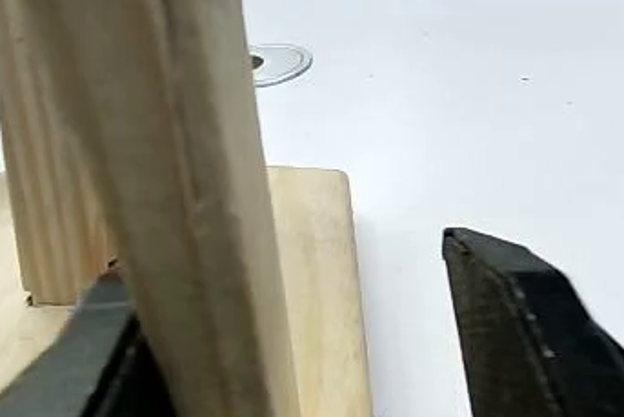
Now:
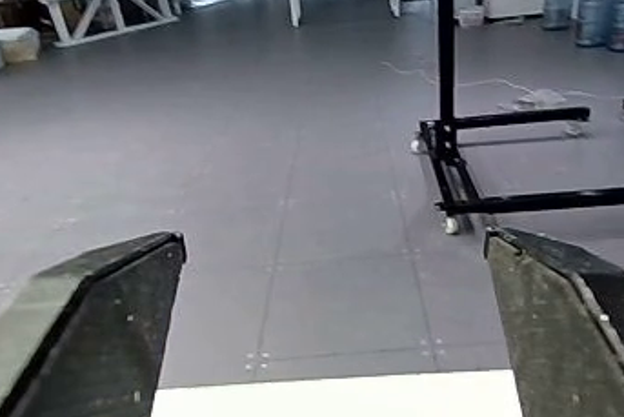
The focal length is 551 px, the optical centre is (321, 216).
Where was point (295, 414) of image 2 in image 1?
[445, 6]
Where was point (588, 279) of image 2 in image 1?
on the gripper
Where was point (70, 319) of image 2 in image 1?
on the gripper
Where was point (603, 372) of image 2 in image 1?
on the gripper
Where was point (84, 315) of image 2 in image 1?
on the gripper
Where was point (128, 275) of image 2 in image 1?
on the gripper
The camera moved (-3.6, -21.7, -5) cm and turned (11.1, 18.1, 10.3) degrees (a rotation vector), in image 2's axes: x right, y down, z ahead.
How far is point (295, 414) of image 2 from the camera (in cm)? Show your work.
Match in image 1: (445, 6)
Lens distortion: small
Corrected for the turn = (445, 6) rotated by (-11.1, -18.1, -10.3) degrees = (240, 121)
Parallax in y = 121 - 414 = -293 px
Pixels from centre = 121 - 216 = -95 px
Depth = (focal length × move down - pixels from centre × move ahead) / parallax = (551 × (-21.7) - (-95) × (-5)) / (-293) = (-11956.7 - 475) / (-293) = -12431.7 / (-293) = 42.4 cm
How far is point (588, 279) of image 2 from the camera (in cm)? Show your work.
Match in image 1: it moves with the camera, so can't triangulate
Estimated depth ≈ 7.0 cm
